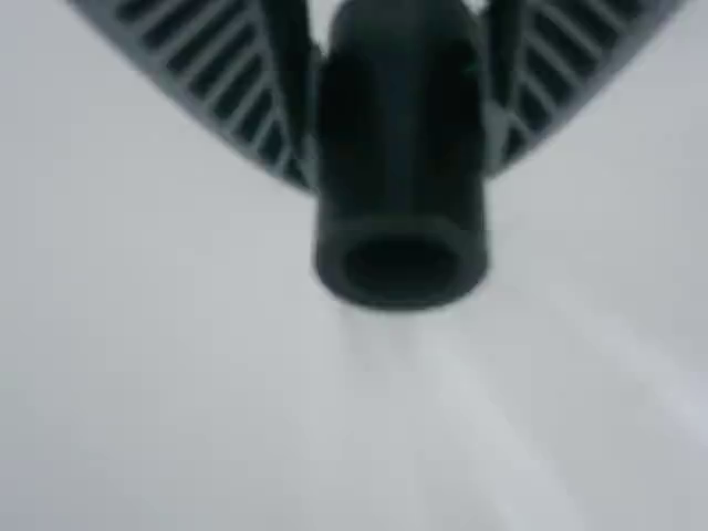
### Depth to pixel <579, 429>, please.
0.192 meters

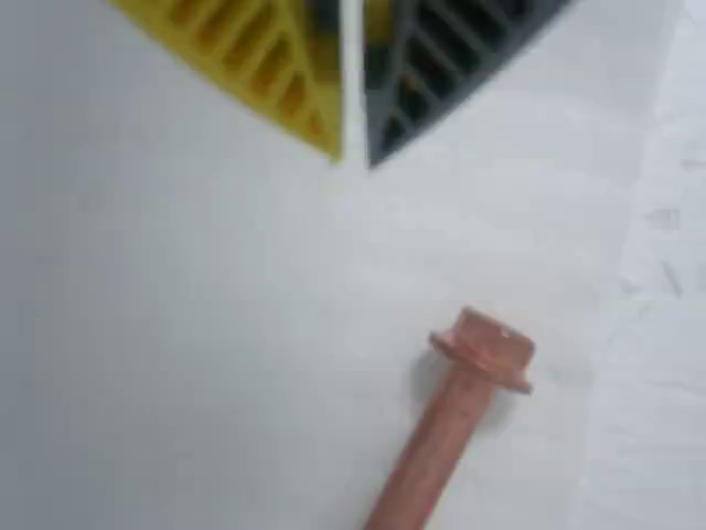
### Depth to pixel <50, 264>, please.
0.232 meters

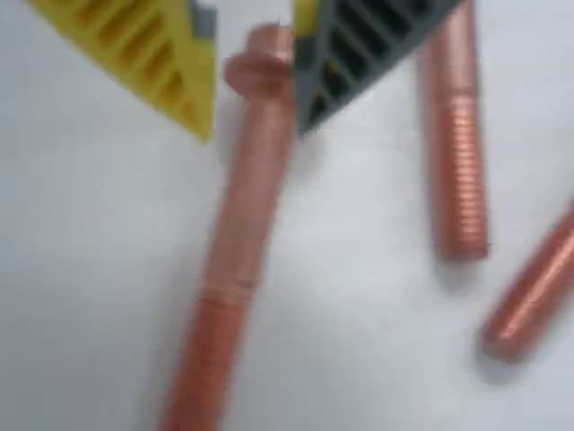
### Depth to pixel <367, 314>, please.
0.168 meters

